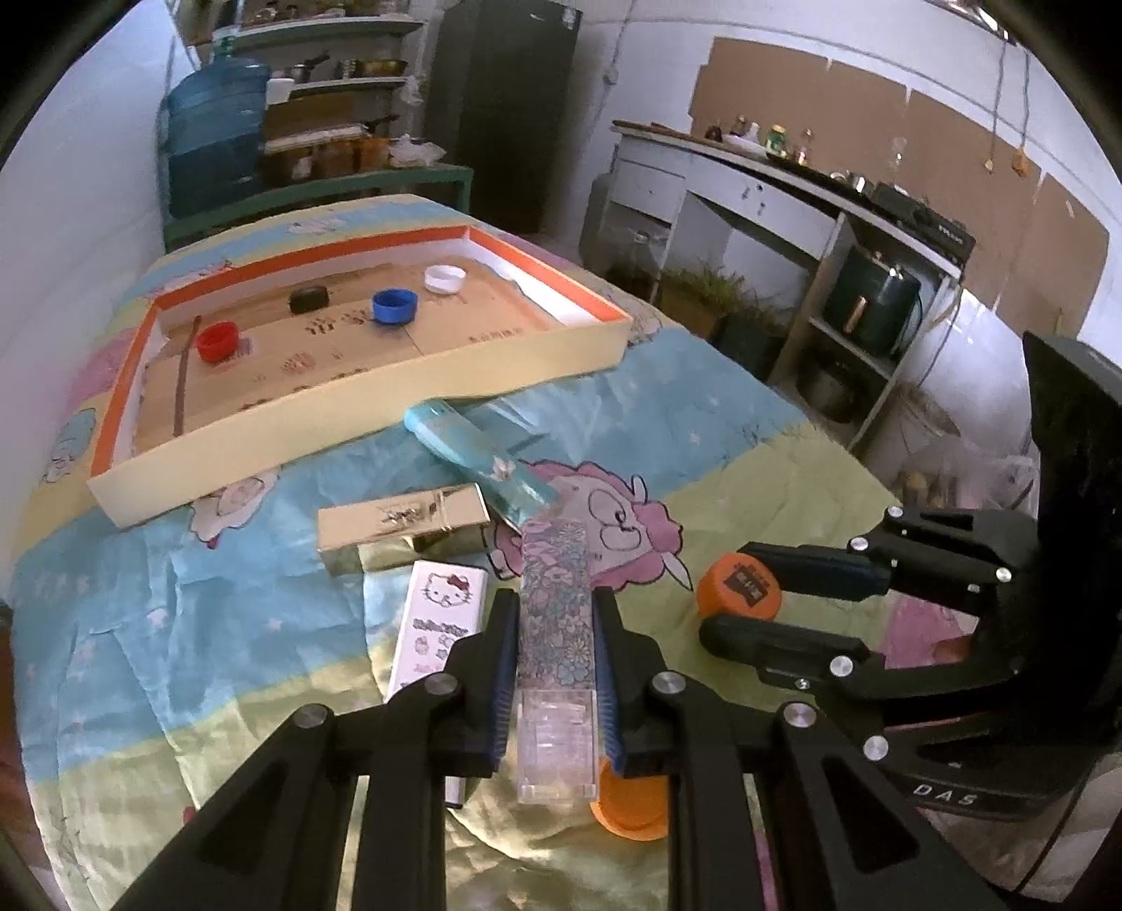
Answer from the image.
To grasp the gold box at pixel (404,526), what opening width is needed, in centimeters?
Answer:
I'd say 2.4 cm.
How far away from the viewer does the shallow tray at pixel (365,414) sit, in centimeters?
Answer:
The camera is 17.4 cm from the shallow tray at pixel (365,414).
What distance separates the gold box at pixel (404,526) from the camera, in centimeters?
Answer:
The gold box at pixel (404,526) sits about 13.7 cm away.
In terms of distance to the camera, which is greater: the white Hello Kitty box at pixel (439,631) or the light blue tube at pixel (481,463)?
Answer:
It's the light blue tube.
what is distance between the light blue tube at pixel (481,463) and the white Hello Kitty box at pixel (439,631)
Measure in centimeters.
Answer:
About 7.2 cm.
